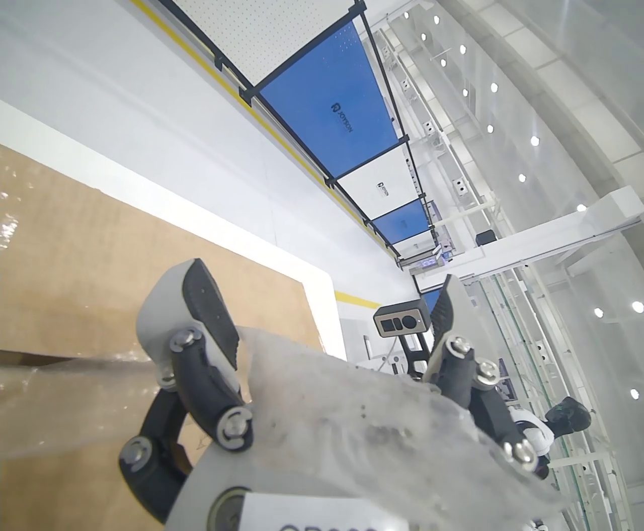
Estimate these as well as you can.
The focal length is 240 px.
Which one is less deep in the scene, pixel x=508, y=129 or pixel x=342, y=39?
Pixel x=342, y=39.

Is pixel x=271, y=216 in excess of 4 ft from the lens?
Yes.

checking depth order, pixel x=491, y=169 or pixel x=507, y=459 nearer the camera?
Pixel x=507, y=459.

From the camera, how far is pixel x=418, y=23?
16.7 ft.

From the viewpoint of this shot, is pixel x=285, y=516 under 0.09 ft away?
No.

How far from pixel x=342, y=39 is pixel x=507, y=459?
8.2 ft.

